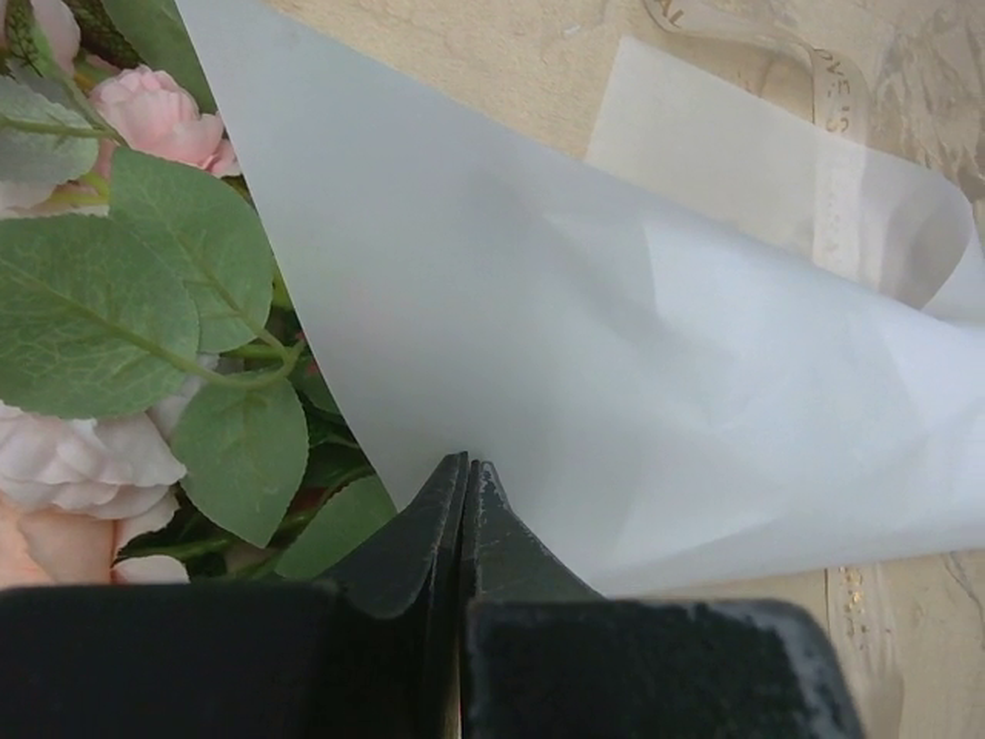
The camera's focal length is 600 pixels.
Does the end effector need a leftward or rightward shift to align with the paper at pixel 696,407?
right
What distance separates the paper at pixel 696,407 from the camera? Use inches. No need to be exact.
6
